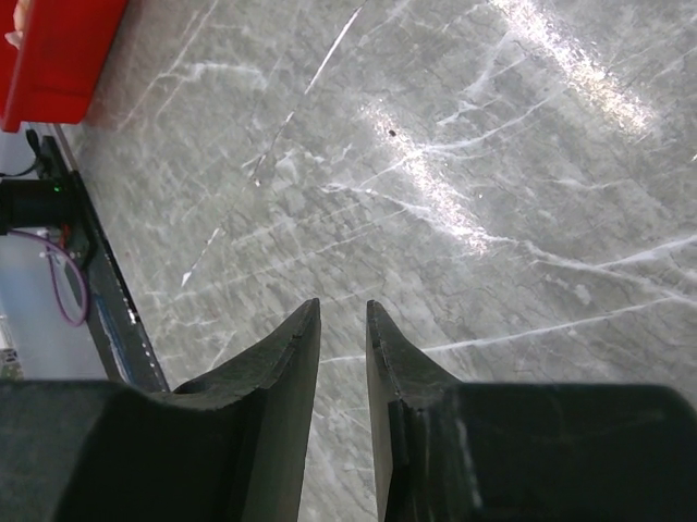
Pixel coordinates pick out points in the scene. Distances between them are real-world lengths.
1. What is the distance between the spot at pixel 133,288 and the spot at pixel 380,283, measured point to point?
34.4 cm
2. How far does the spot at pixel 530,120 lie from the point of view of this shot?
19.5 cm
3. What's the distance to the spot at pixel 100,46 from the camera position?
43.8 cm
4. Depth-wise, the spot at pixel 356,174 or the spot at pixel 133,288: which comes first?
The spot at pixel 356,174
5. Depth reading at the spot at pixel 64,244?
56.8 cm
